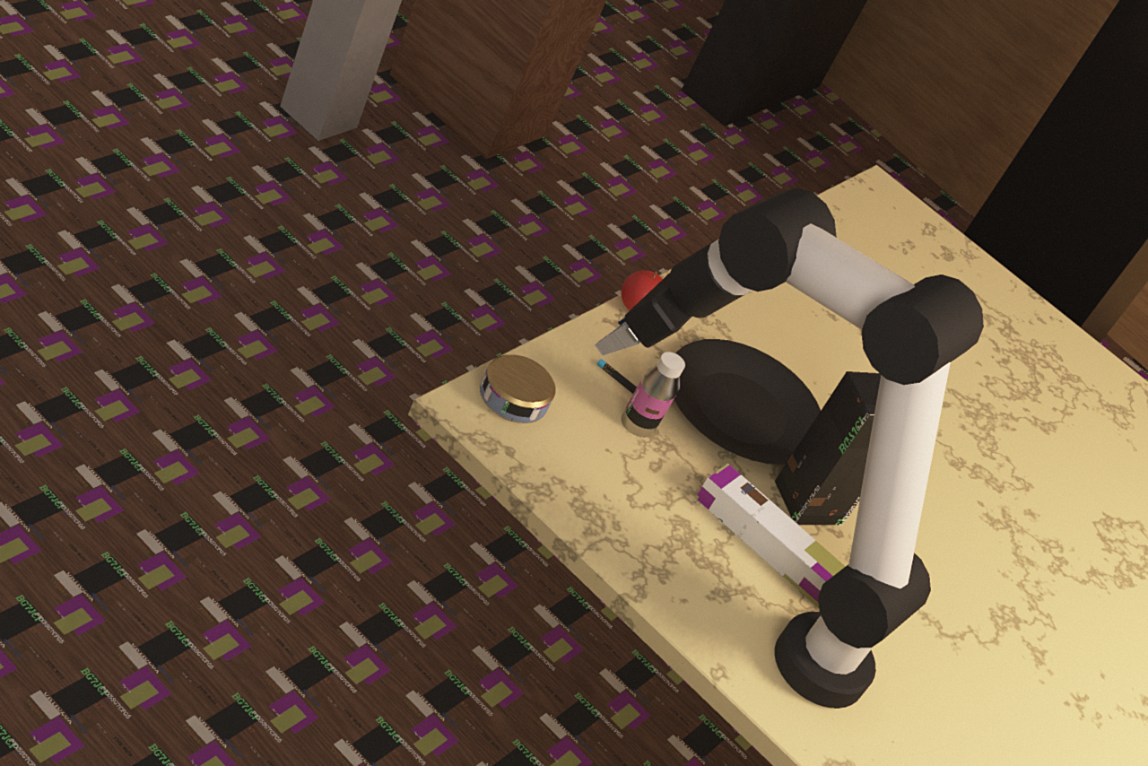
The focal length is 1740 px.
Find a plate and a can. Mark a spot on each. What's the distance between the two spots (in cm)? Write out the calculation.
Plate: pixel (744, 400), depth ≈ 220.2 cm
Can: pixel (517, 388), depth ≈ 201.4 cm
Gap in the image plane ≈ 28.1 cm
Depth gap = 220.2 - 201.4 = 18.8 cm
Distance = sqrt(gap in the image plane^2 + depth gap^2) = sqrt(28.1^2 + 18.8^2) = 33.8 cm
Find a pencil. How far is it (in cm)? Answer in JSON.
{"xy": [616, 376], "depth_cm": 213.9}
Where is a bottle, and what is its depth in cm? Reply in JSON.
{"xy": [653, 396], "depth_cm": 204.3}
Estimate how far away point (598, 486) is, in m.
2.000
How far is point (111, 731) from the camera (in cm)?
250.0
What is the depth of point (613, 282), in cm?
368.3
